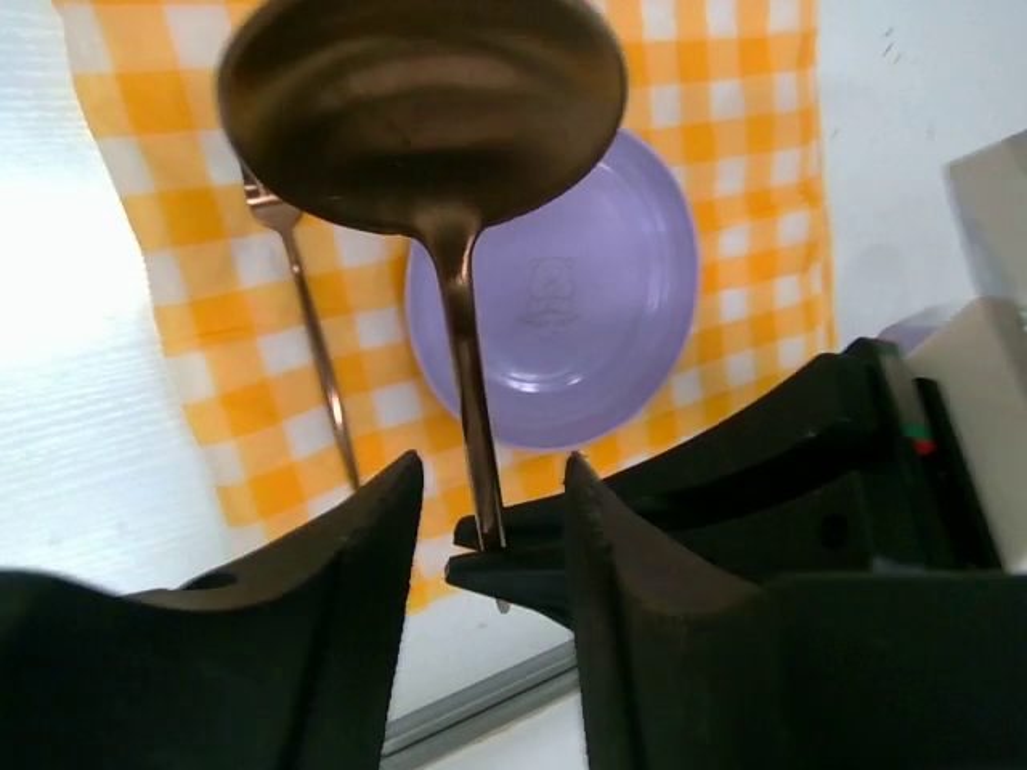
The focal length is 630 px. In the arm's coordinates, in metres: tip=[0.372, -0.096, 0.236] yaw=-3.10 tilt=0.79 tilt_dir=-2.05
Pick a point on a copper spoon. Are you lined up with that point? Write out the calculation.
Copper spoon: pixel (421, 97)
Going straight down, the gripper lands at: (325, 344)
Gap right in the picture ≈ -0.012 m (measured parallel to the ground, though from here the point appears right of the landing spot)
Gap up in the picture ≈ 0.082 m
Picture right, in the arm's axes = (cos(yaw), sin(yaw)) = (cos(-3.10), sin(-3.10)) = (-0.999, -0.042)
Picture up, in the arm's axes = (-sin(yaw), cos(yaw)) = (0.042, -0.999)
Move = gap right × picture right + gap up × picture up = -0.012 × (-0.999, -0.042) + 0.082 × (0.042, -0.999) = (0.015, -0.081) m
Goal = tip + move = (0.372, -0.096) + (0.015, -0.081) = (0.387, -0.177) m
Length of the move = √(0.015² + (-0.081)²) = 0.082 m
Lined up (within 0.02 m)? 0.082 ≥ 0.02, so no
